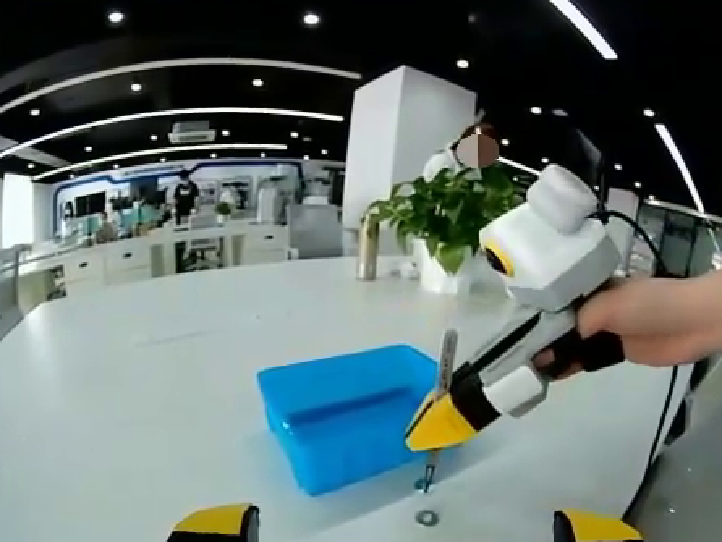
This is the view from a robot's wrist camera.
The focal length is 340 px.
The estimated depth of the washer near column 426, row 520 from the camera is 18.6 cm.
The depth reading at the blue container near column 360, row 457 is 21.9 cm.
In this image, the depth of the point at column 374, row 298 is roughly 75.0 cm.
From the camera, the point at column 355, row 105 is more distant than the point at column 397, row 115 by 59.7 cm.
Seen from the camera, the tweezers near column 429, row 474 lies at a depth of 22.7 cm.
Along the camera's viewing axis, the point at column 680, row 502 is 14.5 cm out.
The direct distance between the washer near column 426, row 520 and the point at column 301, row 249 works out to 262.9 cm.
